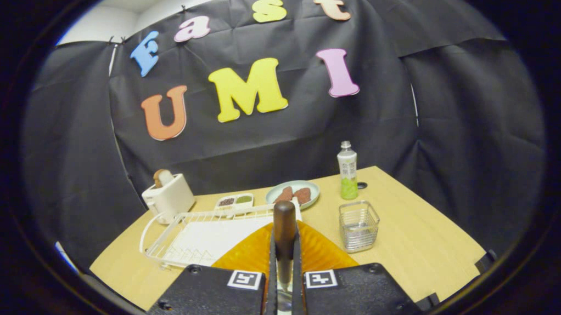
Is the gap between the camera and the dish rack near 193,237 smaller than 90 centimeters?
yes
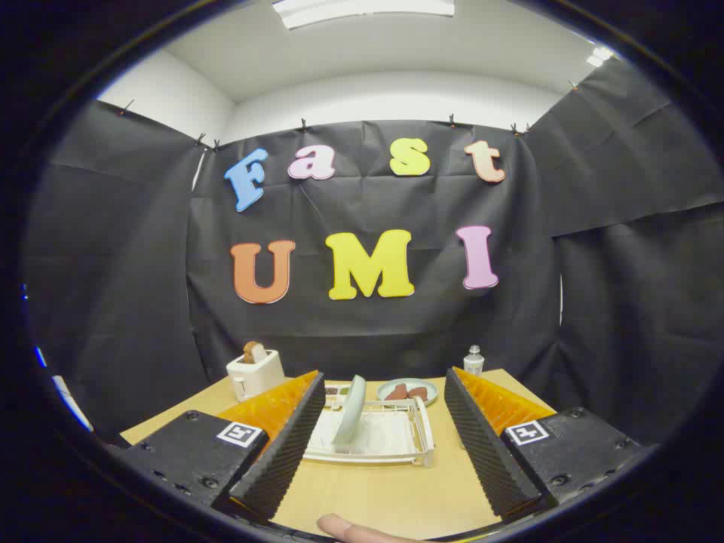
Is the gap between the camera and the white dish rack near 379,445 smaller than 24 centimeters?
no
